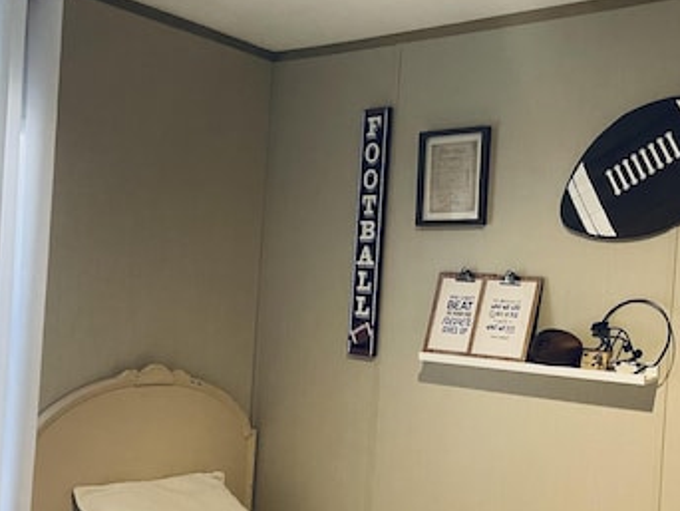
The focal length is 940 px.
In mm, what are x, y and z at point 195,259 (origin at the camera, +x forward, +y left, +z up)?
(3581, 543, -18)

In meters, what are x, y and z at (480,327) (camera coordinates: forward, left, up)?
(3.11, -0.47, -0.24)

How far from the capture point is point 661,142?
2.80m

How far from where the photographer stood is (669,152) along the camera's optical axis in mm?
2779

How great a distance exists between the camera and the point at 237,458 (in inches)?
145

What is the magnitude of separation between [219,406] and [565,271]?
1.44m

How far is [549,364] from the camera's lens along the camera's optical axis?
2.87 m

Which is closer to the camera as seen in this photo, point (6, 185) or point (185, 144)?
point (6, 185)

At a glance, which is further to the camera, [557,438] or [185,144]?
[185,144]

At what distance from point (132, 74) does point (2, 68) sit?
61 centimetres

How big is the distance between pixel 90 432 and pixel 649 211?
1950mm

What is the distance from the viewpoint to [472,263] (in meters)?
3.23

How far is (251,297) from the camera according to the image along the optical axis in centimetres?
381

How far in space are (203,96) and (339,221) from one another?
691mm

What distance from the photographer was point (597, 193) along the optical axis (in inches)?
115

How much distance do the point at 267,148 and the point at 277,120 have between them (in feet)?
0.39

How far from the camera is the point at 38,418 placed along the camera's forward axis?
9.89 ft

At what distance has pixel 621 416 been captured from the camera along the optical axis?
9.20 feet

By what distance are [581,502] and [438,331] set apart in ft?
2.46

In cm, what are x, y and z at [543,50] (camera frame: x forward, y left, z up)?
(311, -67, 67)
